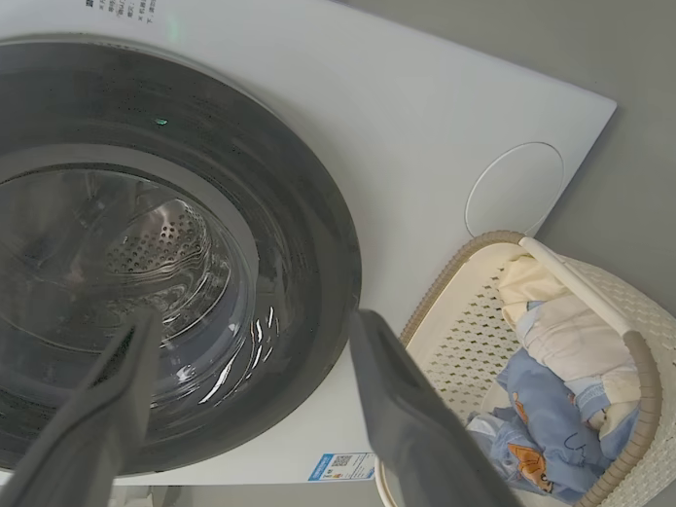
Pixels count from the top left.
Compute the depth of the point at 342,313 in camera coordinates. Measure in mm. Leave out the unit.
477
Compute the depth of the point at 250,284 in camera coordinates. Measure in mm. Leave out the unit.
477
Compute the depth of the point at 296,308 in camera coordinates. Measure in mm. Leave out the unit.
471
